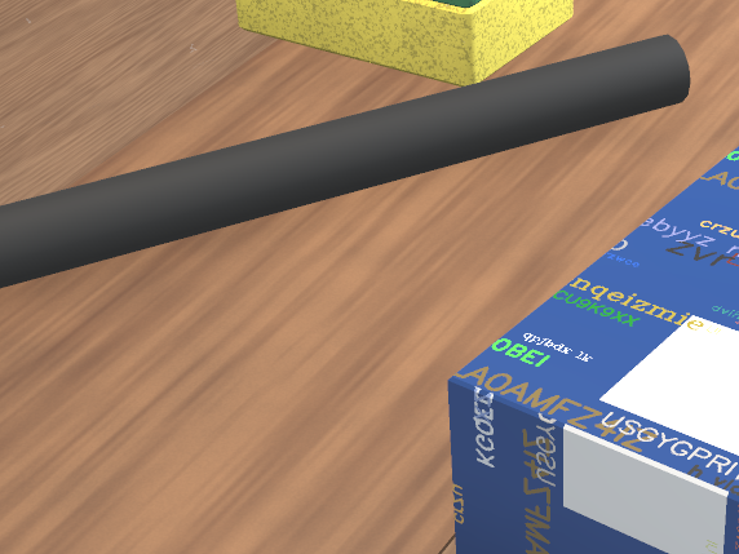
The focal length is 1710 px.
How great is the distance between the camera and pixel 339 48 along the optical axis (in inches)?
25.88

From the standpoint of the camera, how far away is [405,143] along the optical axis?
0.56 m

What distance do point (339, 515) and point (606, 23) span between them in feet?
1.00

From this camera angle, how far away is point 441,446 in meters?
0.45

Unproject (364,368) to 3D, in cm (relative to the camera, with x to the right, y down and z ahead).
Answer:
(-0.1, 2.6, 48.5)

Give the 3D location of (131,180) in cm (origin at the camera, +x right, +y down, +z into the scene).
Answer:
(-7.5, -3.0, 53.5)

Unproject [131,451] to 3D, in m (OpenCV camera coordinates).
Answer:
(-0.064, 0.047, 0.460)

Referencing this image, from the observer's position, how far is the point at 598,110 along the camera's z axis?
583 millimetres

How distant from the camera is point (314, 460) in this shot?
0.45 meters

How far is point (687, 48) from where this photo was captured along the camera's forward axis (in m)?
0.65

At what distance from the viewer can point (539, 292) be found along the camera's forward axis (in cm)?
51.2

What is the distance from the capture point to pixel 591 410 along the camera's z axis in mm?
367

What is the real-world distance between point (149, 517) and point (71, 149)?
8.40 inches

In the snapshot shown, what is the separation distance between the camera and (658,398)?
1.212ft
